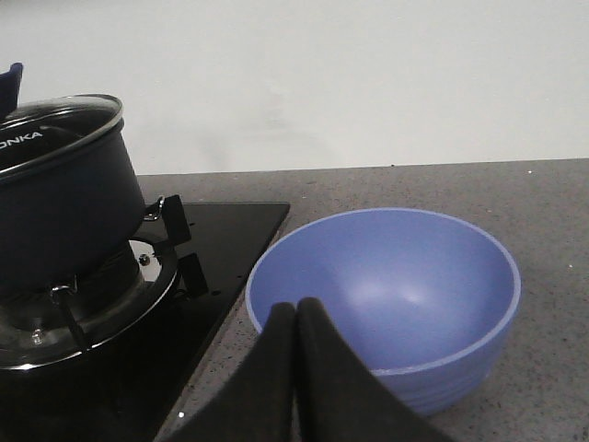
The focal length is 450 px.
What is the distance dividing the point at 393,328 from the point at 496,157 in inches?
12.36

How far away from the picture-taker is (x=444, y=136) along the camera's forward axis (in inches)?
20.88

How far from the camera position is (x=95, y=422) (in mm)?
281

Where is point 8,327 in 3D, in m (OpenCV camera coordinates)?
(-0.227, 0.091, 0.357)

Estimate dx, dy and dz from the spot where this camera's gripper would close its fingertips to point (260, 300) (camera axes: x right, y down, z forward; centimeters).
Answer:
(-2.3, 2.2, 15.2)

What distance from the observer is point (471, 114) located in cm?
51.1

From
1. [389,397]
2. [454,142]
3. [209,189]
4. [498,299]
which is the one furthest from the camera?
[209,189]

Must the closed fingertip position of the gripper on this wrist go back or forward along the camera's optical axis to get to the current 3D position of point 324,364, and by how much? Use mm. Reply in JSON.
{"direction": "back", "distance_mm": 36}

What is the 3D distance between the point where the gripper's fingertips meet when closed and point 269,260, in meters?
0.177

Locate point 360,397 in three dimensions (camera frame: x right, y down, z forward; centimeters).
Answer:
(1.0, 2.9, 7.1)

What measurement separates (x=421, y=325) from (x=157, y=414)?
6.90 inches

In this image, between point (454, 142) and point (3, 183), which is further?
point (454, 142)

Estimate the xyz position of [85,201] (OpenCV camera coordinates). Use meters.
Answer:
(-0.147, -0.007, 0.313)

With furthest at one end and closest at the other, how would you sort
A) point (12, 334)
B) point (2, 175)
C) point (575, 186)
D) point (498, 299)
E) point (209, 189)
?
point (209, 189)
point (575, 186)
point (12, 334)
point (2, 175)
point (498, 299)

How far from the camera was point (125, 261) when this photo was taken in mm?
380

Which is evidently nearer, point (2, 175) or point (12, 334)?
point (2, 175)

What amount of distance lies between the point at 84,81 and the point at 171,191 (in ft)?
0.629

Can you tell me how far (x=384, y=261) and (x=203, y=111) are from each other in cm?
36.3

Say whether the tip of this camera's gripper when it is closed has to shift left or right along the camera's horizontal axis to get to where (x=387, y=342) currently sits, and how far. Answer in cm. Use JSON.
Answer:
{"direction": "right", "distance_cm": 5.8}

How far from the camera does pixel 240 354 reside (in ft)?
1.038

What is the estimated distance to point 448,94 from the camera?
50.6 cm

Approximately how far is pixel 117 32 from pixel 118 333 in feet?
1.299

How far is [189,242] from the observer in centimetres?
45.9

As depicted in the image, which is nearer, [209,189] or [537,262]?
[537,262]

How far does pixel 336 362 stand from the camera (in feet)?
0.270

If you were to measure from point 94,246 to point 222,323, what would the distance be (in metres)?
0.109

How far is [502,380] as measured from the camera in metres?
0.265
